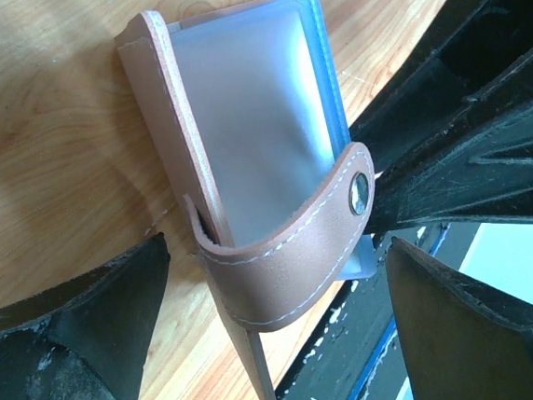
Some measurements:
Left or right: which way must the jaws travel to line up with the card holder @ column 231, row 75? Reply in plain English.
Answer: Left, I think.
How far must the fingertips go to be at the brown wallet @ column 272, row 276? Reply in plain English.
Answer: I'd put it at 64 mm.
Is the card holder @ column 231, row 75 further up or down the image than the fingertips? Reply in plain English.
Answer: The card holder @ column 231, row 75 is further up in the image.
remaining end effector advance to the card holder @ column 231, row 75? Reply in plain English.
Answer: 57 mm ahead.
